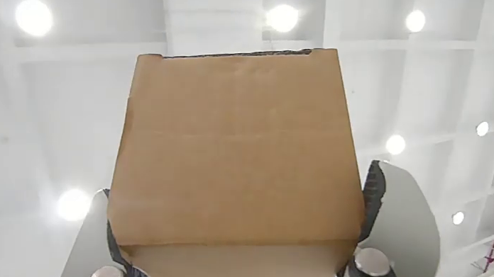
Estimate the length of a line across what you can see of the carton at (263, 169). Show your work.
Actual size ≈ 7.7 cm
Endpoints: (113, 171), (358, 168)
Apparent size = sqrt((358 - 113)^2 + (171 - 168)^2) = 245 px
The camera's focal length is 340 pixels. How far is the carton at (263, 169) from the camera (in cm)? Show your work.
Depth = focal length * actual size / apparent size = 340 * 7.7 / 245 = 10.7 cm
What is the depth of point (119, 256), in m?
0.100
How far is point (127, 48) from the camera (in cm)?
371.2
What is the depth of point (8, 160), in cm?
345.6
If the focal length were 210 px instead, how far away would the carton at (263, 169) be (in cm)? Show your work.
Depth = focal length * actual size / apparent size = 210 * 7.7 / 245 = 6.6 cm
